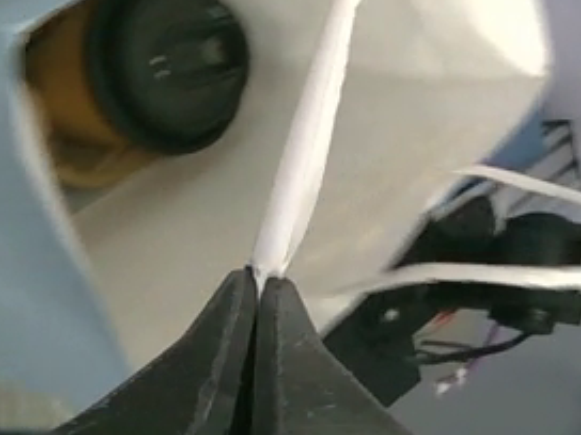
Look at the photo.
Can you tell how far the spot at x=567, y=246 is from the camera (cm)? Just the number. 60.8
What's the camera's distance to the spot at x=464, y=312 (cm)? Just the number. 75.7
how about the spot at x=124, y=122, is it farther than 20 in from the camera nope
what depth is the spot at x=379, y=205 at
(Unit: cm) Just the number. 30.2
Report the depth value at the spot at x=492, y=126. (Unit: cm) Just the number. 31.9
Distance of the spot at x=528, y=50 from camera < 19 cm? nope
